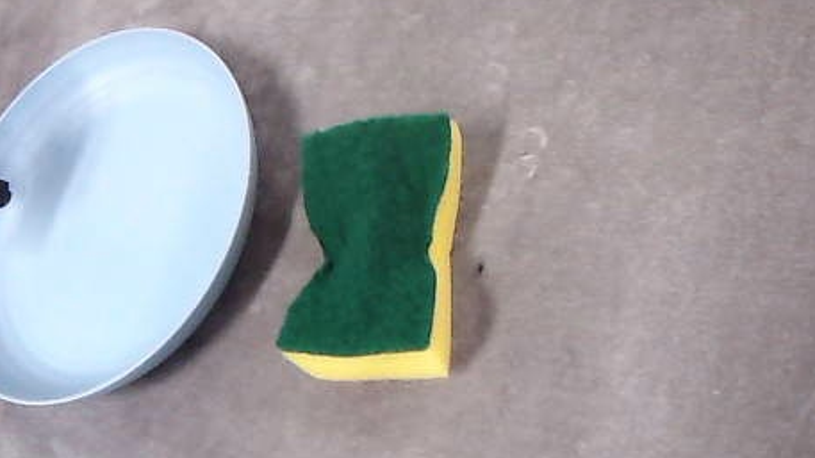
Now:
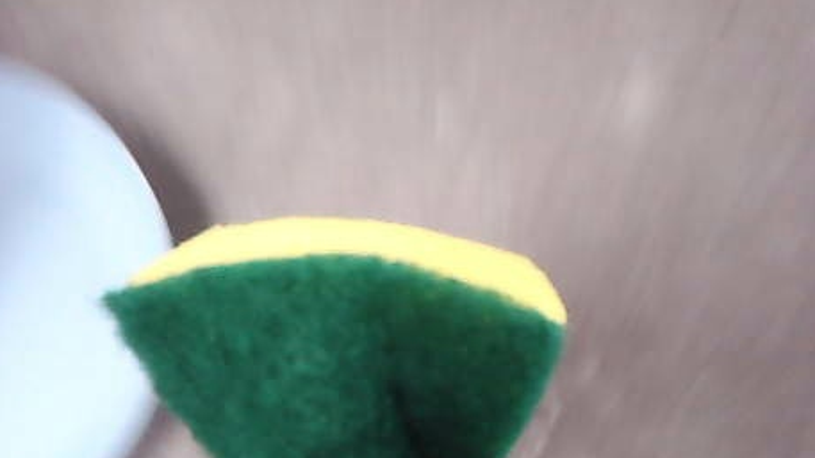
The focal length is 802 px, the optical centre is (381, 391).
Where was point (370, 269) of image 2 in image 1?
moved
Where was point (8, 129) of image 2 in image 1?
[144, 71]
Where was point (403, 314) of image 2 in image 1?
moved
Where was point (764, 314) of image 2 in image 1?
[721, 5]
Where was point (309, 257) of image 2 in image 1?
moved
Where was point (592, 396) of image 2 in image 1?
[572, 122]
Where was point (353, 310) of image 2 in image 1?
moved
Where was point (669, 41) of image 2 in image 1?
out of view
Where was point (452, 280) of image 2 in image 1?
moved
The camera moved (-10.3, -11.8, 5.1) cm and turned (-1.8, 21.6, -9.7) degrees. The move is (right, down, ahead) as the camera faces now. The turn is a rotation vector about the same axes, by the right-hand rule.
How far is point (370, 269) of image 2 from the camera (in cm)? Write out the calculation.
Match in image 1: it moved, so can't triangulate
Estimated depth ≈ 10.9 cm
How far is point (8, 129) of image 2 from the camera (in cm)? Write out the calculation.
Match in image 1: (144, 71)
Lens distortion: small
Corrected for the turn = (144, 71) rotated by (1.8, -21.6, 9.7) degrees = (-172, -100)
Parallax in y = -100 − 129 = -229 px
Pixels from centre = -100 − 391 = -491 px
Depth = (focal length × move down − pixels from centre × move ahead) / parallax = (802 × (-11.8) − (-491) × 5.1) / (-229) = (-9463.6 − (-2504.1)) / (-229) = -6959.5 / (-229) = 30.4 cm
